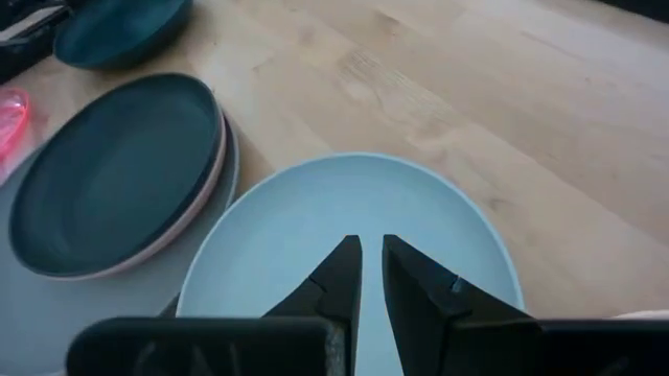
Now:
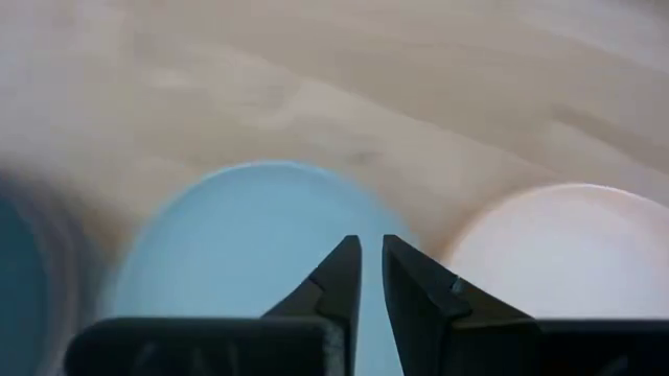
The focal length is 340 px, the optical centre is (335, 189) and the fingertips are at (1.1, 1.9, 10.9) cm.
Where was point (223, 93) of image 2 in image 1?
[396, 113]
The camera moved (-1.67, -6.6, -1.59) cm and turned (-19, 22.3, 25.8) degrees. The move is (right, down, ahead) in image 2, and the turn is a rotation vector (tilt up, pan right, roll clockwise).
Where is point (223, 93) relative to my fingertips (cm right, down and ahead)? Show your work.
Same point in image 1: (396, 113)
Lens distortion: small
Corrected for the turn = (396, 113) rotated by (19, -22.3, -25.8) degrees = (188, -13)
Parallax in y = -13 − 93 = -106 px
Pixels from centre = -13 − 189 = -202 px
Depth = (focal length × move down − pixels from centre × move ahead) / parallax = (340 × (-6.6) − (-202) × (-1.59)) / (-106) = (-2244 − 321.18) / (-106) = -2565.18 / (-106) = 24.2 cm
Right of the camera = (x − centre x) × depth / focal length = (223 − 335) × 24.2 / 340 = -8.0 cm
Down from the camera = (y − centre y) × depth / focal length = (93 − 189) × 24.2 / 340 = -6.8 cm
Offset = (right, down, depth) − fingertips = (-8.0, -6.8, 24.2) − (1.1, 1.9, 10.9) = (-9.1, -8.7, 13.3) cm
Between the fingers? no
